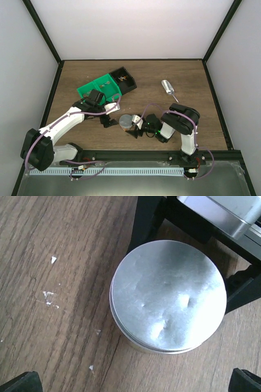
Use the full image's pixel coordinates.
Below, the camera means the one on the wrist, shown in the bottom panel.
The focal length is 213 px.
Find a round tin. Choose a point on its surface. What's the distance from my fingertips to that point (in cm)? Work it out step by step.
Where the fingertips would meet: at (135, 384), depth ≈ 9.5 cm
Round tin: at (168, 296), depth ≈ 14.7 cm
Ahead = object depth − fingertip depth = 14.7 − 9.5 = 5.2 cm
Right of the fingertips ≈ 2.3 cm
Down from the fingertips ≈ -4.1 cm
Straight-line distance = √(ahead² + right² + down²) = √(5.2² + 2.3² + (-4.1)²) = 7.0 cm
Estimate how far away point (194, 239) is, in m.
0.236
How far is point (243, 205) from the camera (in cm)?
10.5
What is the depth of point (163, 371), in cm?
20.2
